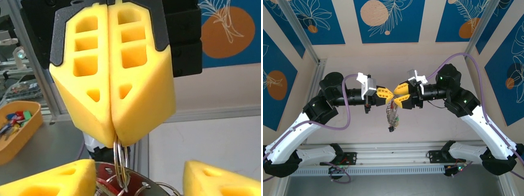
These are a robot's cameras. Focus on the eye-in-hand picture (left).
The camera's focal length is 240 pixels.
What's the length of the vector from the orange tray at (2, 149) to the spot at pixel (55, 116) in centimetres? No need to be exact. Digits only.
Answer: 23
Judging from the image, how far is the spot at pixel (259, 21) from the spot at pixel (46, 149) in centimetres? No need to be exact. Digits only.
Answer: 74
distance the spot at pixel (14, 105) and the spot at pixel (72, 139)
I need it in centimetres. No need to be exact. Digits only.
Answer: 29
Looking at this photo, what's the depth of the spot at pixel (186, 115) in centimetres? No need to be exact. Digits only.
Answer: 82
Estimate depth: the orange tray at (2, 149). I need it in centimetres. No need to be exact. Digits only.
Answer: 69
